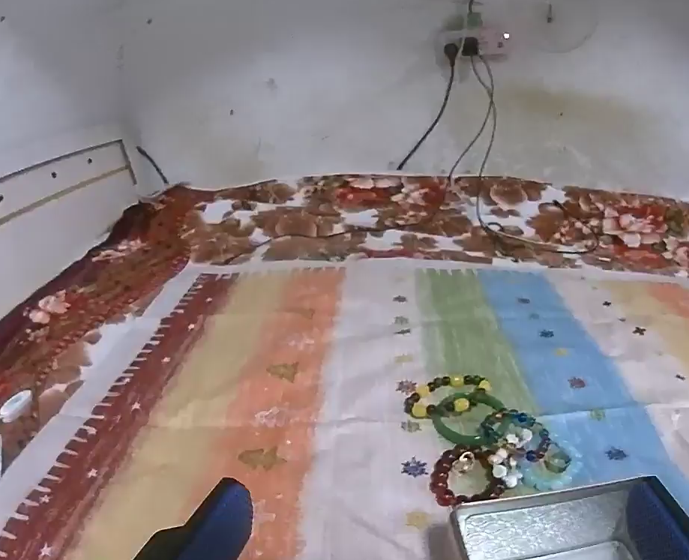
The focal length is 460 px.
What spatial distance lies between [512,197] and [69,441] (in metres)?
1.036

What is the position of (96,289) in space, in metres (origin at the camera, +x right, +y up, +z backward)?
(-0.457, 0.000, -0.757)

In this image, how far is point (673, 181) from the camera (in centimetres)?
106.1

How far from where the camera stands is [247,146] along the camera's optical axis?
4.043ft

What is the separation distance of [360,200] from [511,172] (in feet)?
1.338

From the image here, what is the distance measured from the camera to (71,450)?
1.260 ft

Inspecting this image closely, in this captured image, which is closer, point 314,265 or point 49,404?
point 49,404

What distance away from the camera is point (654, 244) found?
90.6 centimetres

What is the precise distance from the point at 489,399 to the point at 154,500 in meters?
0.333

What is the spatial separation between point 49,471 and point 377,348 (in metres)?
0.396

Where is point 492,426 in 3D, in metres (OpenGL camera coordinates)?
(0.135, -0.135, -0.395)

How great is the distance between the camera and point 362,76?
3.687ft

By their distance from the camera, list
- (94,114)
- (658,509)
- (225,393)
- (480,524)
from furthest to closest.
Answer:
(94,114) → (225,393) → (480,524) → (658,509)

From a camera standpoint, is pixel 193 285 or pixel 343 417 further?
pixel 193 285

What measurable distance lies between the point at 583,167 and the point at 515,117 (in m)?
0.234

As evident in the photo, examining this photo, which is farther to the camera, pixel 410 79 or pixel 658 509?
pixel 410 79

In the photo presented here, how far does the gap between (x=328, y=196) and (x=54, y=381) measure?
802mm

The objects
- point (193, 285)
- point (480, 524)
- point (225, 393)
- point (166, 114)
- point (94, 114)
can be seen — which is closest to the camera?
point (480, 524)

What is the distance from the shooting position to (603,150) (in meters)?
1.080

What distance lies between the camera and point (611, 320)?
592 mm

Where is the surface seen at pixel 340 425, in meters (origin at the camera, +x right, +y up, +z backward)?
(-0.006, -0.134, -0.416)

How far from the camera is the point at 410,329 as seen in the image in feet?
1.932

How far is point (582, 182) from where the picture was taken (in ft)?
3.683
